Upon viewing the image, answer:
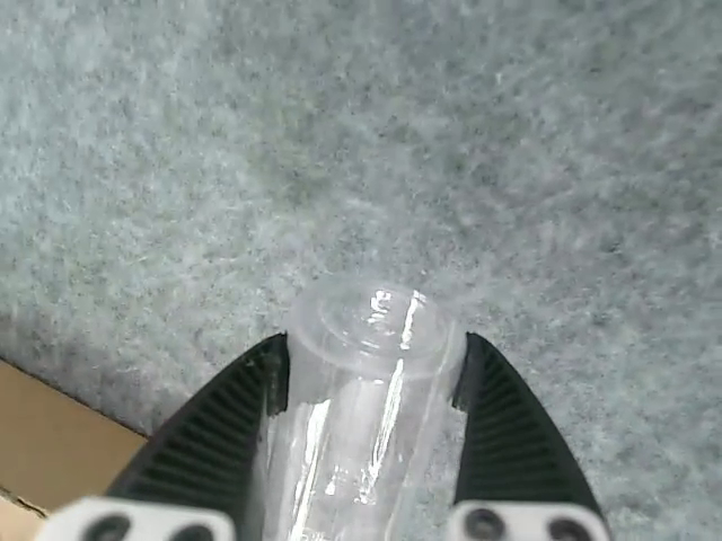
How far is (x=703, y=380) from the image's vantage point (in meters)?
0.15

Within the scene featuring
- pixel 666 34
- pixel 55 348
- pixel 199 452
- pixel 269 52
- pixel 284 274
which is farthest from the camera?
pixel 55 348

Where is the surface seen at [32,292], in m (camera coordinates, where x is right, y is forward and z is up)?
(-0.136, 0.204, -0.008)

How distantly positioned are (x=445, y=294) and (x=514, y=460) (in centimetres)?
7.6

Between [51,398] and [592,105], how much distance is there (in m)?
0.22

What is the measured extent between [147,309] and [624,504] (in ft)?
0.59

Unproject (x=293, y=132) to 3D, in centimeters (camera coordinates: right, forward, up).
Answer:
(-2.4, 15.8, 4.3)

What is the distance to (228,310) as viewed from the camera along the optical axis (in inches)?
7.25

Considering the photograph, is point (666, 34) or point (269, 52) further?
point (269, 52)

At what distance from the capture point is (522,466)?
0.09 meters

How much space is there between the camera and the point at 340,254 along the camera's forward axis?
0.17 meters

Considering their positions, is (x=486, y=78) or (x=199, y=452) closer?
(x=199, y=452)

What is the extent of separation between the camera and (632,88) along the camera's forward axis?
133 millimetres

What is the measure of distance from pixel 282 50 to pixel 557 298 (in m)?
0.11

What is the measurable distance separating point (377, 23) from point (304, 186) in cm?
5.2

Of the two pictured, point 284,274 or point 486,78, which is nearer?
point 486,78

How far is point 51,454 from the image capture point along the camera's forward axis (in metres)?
0.18

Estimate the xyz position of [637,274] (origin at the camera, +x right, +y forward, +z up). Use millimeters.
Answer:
(76, 147, -1)

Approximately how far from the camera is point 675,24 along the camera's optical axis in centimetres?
12.7

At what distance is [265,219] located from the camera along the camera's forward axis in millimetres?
169

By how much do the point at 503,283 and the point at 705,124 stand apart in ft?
0.22

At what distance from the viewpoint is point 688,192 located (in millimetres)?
137

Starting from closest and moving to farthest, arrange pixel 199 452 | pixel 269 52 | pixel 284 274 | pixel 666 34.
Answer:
pixel 199 452, pixel 666 34, pixel 269 52, pixel 284 274
